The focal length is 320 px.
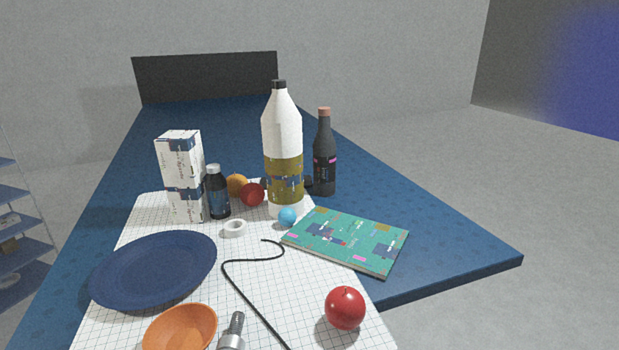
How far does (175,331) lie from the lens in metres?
0.46

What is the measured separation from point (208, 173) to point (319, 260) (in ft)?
1.03

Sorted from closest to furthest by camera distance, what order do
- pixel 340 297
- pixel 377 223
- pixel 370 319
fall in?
1. pixel 340 297
2. pixel 370 319
3. pixel 377 223

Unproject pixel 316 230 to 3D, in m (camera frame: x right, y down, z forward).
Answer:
(0.016, 0.120, 0.677)

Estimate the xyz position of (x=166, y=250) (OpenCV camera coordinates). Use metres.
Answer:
(-0.290, 0.153, 0.638)

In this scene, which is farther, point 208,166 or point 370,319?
point 208,166

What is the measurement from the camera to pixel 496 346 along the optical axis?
1.37 metres

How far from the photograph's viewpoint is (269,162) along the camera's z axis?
688mm

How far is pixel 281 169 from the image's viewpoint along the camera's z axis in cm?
68.4

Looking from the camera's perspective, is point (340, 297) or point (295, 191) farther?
point (295, 191)

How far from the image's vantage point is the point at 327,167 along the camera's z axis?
799 mm

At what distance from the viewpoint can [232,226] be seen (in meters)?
0.71

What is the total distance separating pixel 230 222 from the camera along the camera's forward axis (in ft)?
2.30

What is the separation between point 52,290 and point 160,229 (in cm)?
21.2

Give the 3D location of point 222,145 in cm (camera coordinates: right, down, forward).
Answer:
(-33.7, -11.4, 122.7)

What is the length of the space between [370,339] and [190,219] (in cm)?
47.4

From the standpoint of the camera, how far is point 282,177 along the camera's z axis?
2.268 feet

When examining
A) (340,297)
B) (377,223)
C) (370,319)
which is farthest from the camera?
(377,223)

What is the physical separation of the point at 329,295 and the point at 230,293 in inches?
7.09

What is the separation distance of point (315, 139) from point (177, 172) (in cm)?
33.0

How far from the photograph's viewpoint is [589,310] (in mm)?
1534

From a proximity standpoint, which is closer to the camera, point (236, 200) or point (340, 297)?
point (340, 297)

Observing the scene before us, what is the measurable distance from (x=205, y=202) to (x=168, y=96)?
1524mm
